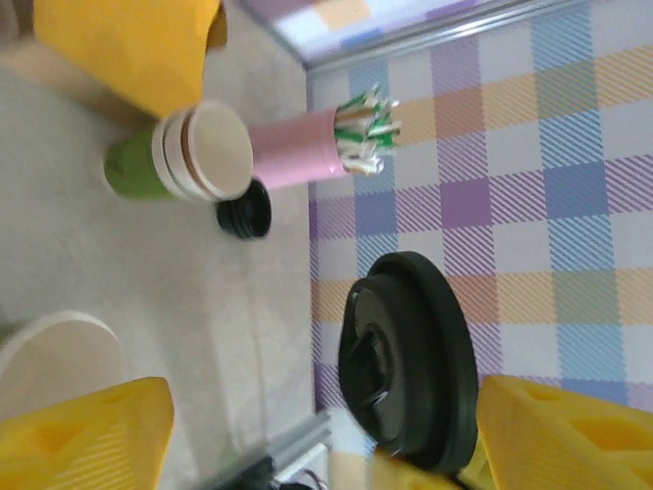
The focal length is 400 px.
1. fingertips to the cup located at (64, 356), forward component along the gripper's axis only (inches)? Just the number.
7.0
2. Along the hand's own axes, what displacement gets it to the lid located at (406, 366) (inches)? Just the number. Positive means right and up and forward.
(1.1, -0.9, 1.4)
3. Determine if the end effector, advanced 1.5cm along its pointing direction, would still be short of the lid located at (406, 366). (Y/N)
Y
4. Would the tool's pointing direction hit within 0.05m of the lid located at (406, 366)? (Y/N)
Y
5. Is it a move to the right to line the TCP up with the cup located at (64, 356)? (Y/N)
N
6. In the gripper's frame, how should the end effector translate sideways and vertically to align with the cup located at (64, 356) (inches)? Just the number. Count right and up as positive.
(-8.0, -5.7)
